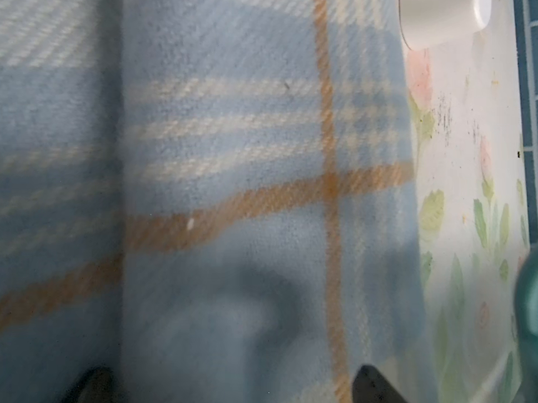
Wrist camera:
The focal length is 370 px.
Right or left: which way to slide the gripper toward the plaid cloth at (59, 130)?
Left, no doubt.

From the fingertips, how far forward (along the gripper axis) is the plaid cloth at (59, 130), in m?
0.013 metres more.

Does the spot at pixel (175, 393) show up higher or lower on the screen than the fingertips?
The spot at pixel (175, 393) is lower in the image.

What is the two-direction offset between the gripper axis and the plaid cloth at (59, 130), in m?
It's 0.037 metres to the left and 0.057 metres up in the gripper's frame.

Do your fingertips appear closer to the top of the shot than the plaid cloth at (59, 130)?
No.

